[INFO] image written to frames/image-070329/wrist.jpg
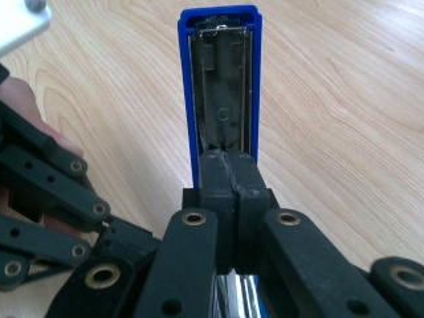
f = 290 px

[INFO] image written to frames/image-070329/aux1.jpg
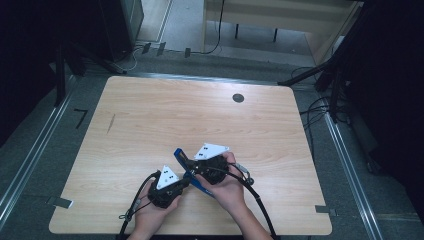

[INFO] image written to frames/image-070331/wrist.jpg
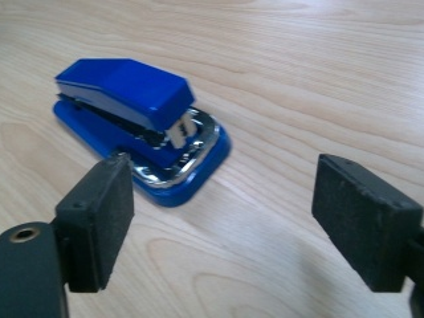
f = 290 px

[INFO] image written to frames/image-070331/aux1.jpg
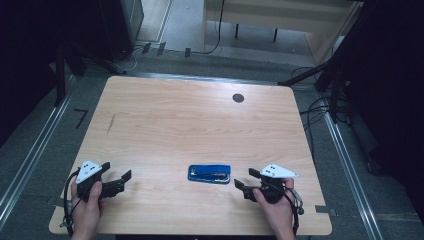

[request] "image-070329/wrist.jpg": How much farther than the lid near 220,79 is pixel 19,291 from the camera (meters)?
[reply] 0.061
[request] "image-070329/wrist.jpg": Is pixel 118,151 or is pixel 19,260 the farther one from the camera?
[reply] pixel 118,151
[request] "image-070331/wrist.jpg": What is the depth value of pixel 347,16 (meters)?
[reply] 0.223
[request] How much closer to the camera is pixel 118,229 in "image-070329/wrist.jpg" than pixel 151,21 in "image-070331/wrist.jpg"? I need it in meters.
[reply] 0.156
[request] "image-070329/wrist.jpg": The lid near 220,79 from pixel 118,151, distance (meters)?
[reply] 0.133
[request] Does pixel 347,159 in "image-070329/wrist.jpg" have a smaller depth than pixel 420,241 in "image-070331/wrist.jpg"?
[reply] no
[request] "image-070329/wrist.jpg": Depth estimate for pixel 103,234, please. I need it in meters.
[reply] 0.120
